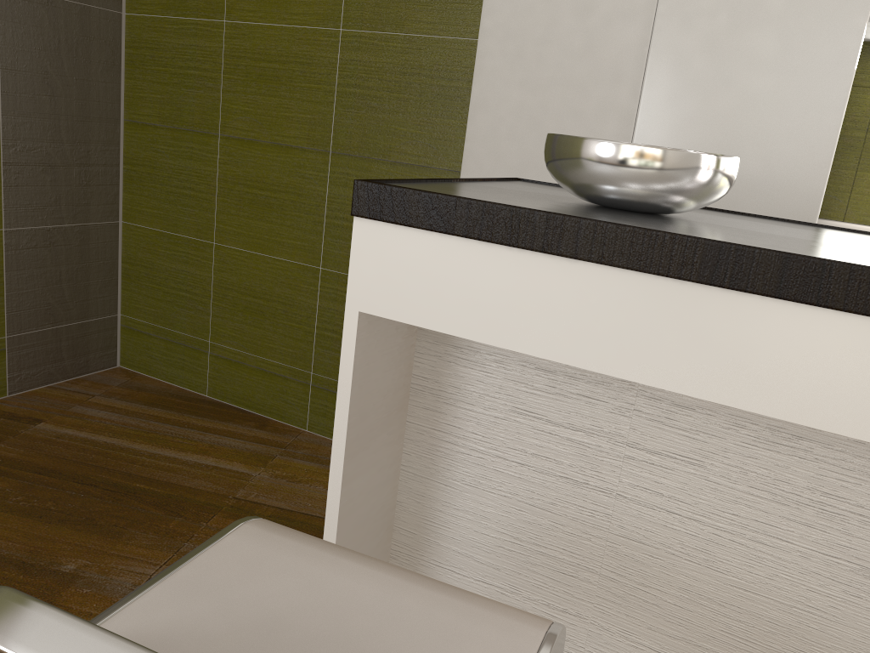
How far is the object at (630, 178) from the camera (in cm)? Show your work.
Edge pixels: (544, 158), (734, 182)
Actual size ≈ 31.7 cm
Apparent size = √((734 - 544)² + (182 - 158)²) = 192 px
Focal length ≈ 750 px
Depth = focal length · actual size / apparent size = 750 · 31.7 / 192 = 123.8 cm
